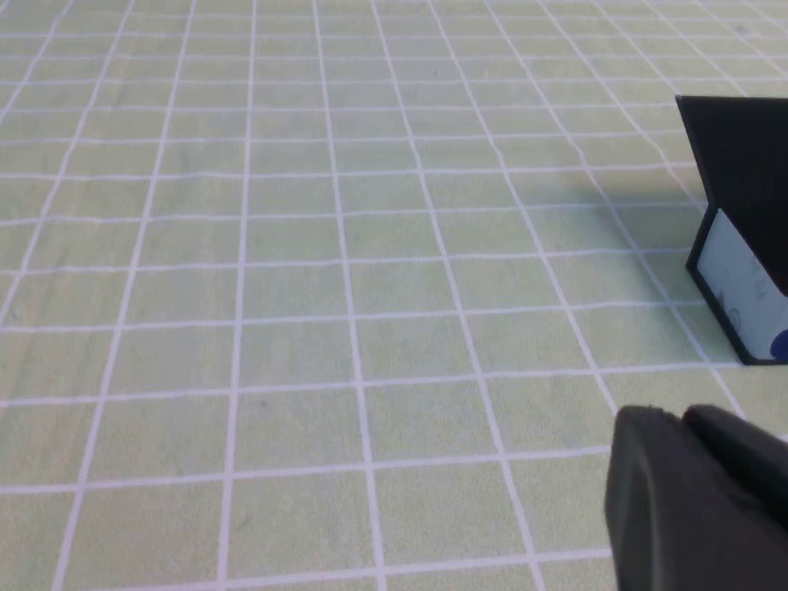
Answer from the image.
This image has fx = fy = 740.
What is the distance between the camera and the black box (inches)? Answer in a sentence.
It's 12.4 inches away.
